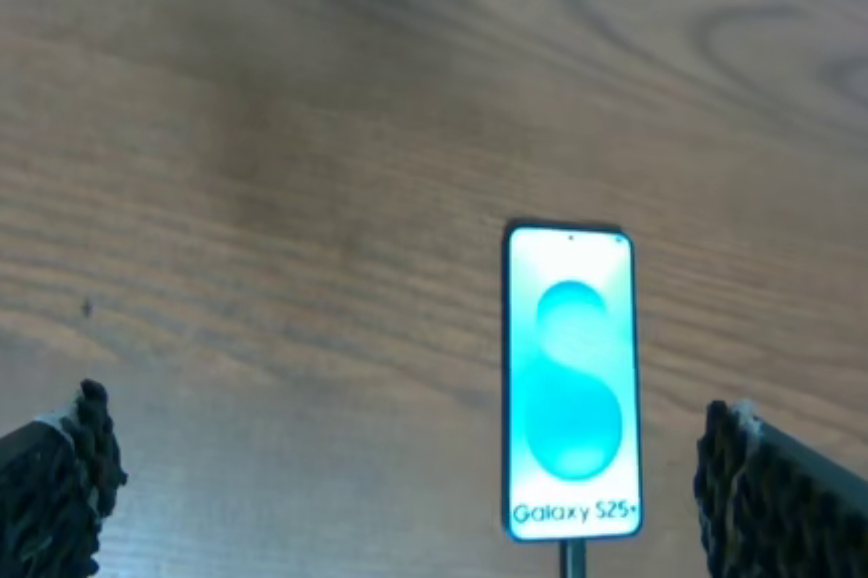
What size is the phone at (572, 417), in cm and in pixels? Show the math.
Real span ≈ 15.7 cm
Edges: (572, 224), (572, 536)
Span in the image = 536 - 224 = 312 px
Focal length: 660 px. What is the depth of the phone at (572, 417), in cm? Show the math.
Depth = focal length · real span / span in the image = 660 · 15.7 / 312 = 33.2 cm
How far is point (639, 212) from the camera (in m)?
0.38
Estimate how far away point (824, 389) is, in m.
0.39
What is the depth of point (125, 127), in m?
0.31
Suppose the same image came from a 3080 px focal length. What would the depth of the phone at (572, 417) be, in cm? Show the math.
Depth = focal length · real span / span in the image = 3080 · 15.7 / 312 = 155.0 cm
